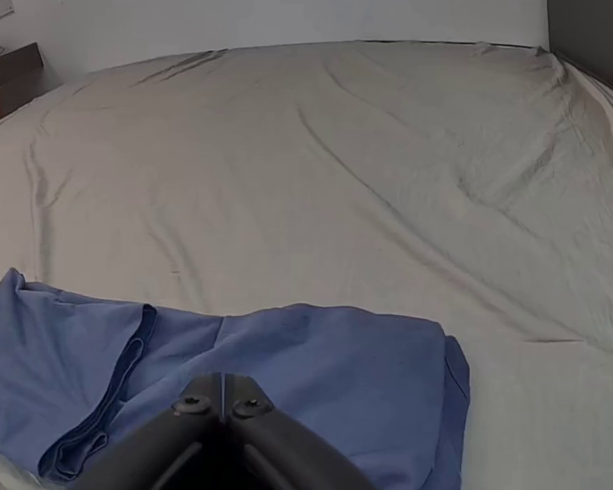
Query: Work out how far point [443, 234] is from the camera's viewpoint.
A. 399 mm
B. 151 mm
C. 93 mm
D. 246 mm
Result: A
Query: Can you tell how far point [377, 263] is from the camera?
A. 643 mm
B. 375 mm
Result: B
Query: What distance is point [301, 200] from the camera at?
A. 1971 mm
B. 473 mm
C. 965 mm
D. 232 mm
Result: B
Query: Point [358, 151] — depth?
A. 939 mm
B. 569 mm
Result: B
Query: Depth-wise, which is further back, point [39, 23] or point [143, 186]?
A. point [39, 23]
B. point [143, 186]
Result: A
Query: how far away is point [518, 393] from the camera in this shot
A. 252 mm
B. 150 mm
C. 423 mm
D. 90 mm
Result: A
